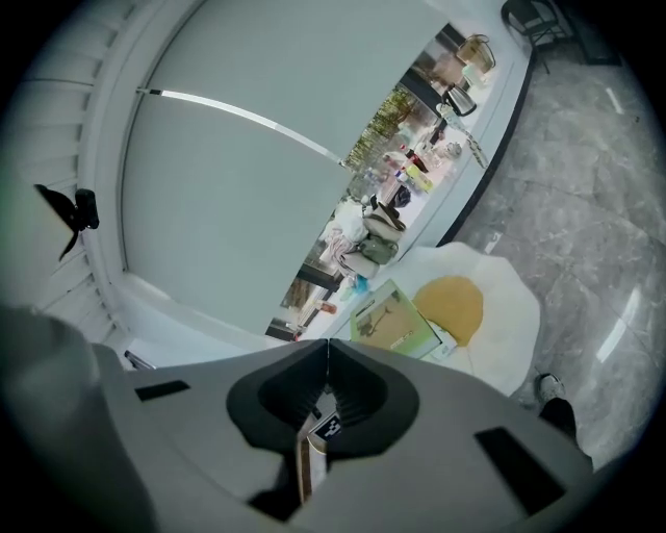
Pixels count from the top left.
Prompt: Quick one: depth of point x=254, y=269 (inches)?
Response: Maybe 45.0 in.

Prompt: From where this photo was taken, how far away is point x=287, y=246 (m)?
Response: About 1.074 m.

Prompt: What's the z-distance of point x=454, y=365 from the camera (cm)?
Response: Depth: 43.1 cm.

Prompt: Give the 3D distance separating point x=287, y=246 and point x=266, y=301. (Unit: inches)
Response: The distance is about 23.0 in.

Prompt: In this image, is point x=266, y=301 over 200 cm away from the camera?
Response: No.

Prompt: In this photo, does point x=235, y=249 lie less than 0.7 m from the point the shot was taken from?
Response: No.

